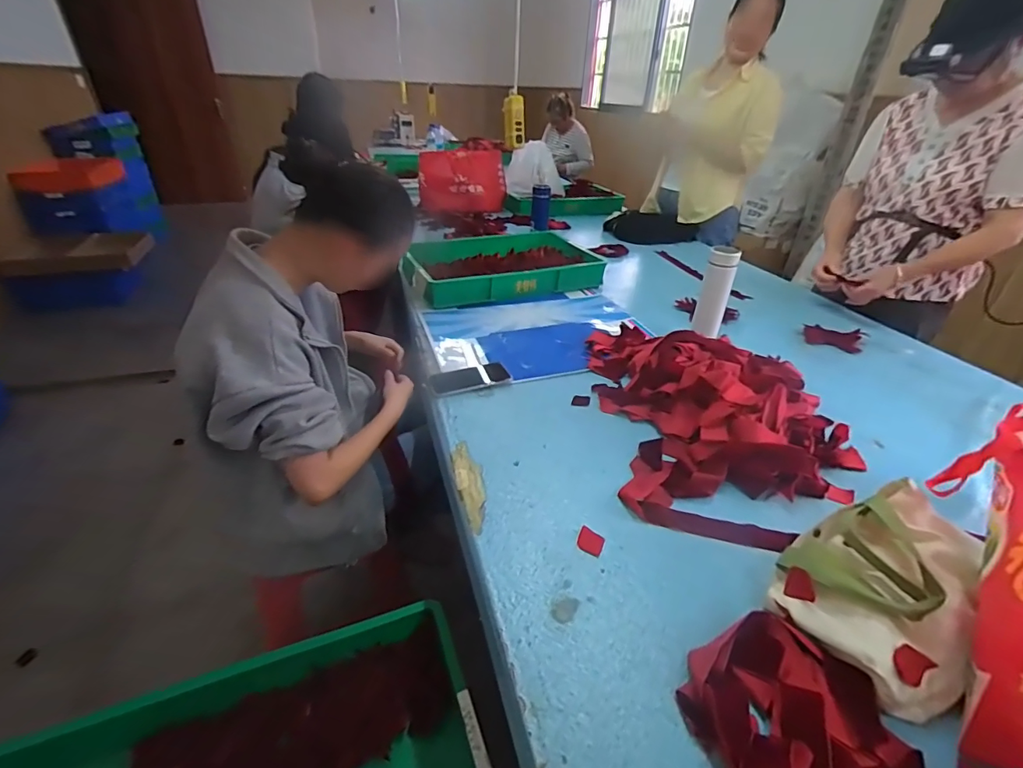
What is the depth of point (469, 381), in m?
0.95
